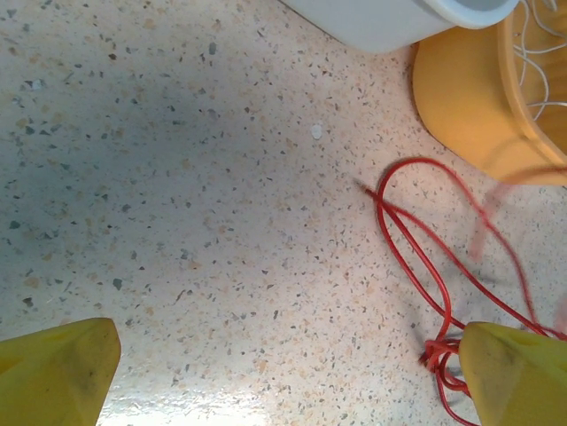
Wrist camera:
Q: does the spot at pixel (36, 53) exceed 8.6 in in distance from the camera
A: No
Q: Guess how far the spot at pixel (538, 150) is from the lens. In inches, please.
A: Depth: 7.0 in.
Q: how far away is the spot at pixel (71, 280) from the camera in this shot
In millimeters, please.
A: Around 122 mm.
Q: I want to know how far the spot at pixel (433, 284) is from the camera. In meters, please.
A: The camera is 0.230 m from the spot at pixel (433, 284).
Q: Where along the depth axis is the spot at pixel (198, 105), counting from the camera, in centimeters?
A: Depth: 14.7 cm.
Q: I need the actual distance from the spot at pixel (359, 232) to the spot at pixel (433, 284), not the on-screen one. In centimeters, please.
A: Estimated: 7.7 cm.
